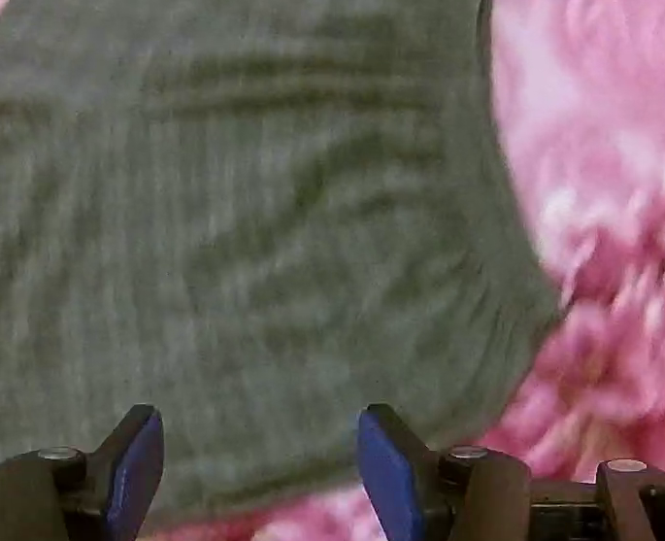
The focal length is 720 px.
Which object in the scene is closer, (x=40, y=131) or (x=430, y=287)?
(x=430, y=287)

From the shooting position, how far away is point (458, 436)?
0.324m

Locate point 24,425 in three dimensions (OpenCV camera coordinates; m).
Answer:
(-0.161, 0.084, 0.358)

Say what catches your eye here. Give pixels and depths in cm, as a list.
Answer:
- dark green ribbed garment [226, 158]: 38.9 cm

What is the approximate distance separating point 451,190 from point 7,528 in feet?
1.009

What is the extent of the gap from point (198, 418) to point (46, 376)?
3.68 inches

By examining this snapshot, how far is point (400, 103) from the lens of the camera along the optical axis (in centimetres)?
37.5

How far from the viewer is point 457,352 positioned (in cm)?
33.3

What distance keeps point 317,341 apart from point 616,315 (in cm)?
14.6

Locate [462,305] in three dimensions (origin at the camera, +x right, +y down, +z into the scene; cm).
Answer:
(6.1, 1.6, 34.0)

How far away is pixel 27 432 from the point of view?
35.6 cm

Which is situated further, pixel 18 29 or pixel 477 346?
pixel 18 29

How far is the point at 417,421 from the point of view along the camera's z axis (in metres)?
0.324

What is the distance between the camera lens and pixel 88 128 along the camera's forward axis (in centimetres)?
41.5

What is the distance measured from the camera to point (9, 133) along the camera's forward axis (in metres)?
0.426

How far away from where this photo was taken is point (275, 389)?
1.110 feet

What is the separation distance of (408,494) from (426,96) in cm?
30.6

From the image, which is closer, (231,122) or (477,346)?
(477,346)
